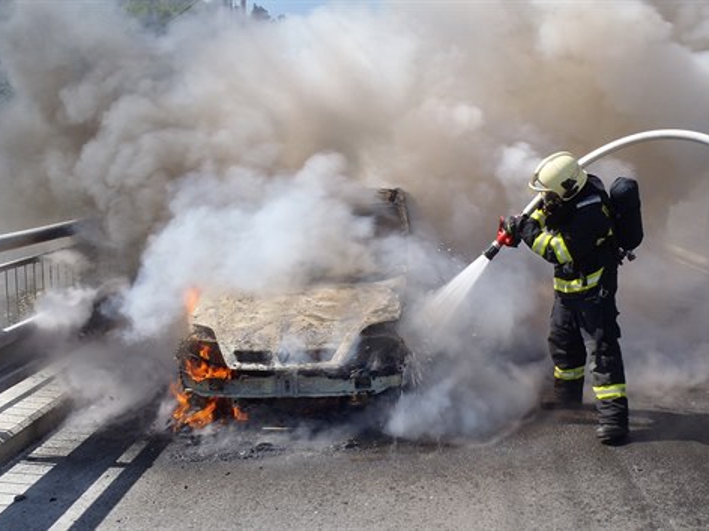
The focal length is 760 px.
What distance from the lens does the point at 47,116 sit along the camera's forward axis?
7.36 metres

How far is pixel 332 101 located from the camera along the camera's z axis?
327 inches

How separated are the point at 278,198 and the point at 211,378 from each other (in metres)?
1.83

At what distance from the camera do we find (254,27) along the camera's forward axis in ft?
27.9

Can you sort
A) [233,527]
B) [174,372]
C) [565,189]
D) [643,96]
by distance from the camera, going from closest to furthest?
[233,527] < [565,189] < [174,372] < [643,96]

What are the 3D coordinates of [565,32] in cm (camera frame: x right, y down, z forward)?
(216, -239, 767)

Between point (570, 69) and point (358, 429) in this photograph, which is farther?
point (570, 69)

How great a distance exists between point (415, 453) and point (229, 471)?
1152 mm

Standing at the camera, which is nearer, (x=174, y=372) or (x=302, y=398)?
(x=302, y=398)

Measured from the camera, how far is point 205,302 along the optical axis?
5.47m

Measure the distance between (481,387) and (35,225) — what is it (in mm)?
4566

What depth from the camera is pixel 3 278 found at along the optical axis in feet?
18.1

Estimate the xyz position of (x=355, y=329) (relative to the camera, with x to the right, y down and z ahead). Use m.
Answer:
(0.01, 0.42, 4.95)

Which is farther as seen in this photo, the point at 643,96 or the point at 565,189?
the point at 643,96

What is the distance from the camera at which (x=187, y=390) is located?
16.7ft

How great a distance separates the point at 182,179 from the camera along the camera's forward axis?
672cm

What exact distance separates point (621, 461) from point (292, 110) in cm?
505

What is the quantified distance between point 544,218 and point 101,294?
11.6 ft

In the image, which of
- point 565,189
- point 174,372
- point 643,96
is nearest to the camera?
point 565,189

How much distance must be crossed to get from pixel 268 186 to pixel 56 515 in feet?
10.4

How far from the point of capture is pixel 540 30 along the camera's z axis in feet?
26.0

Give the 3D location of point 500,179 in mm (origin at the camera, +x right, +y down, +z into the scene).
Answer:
(1482, -874, 7605)

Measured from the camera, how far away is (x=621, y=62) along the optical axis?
297 inches
